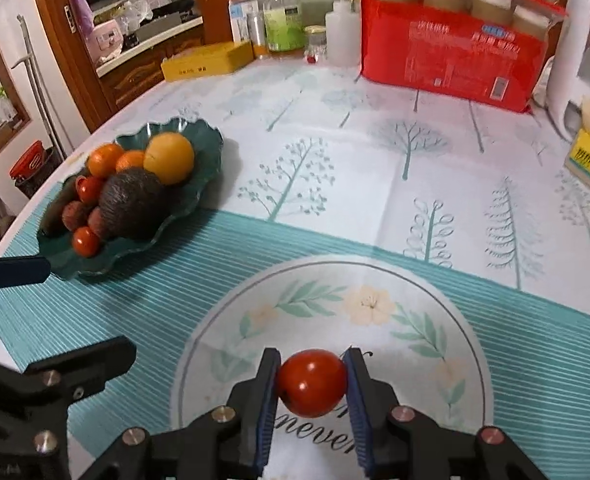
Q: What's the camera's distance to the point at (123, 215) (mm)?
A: Looks like 211 millimeters.
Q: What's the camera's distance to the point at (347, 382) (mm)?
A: Looks like 104 millimeters.
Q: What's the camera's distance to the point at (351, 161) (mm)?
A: Looks like 287 millimeters.
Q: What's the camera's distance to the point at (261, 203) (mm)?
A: Looks like 261 millimeters.
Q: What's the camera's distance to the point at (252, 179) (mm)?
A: Looks like 285 millimeters.
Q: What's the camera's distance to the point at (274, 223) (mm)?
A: Looks like 244 millimeters.
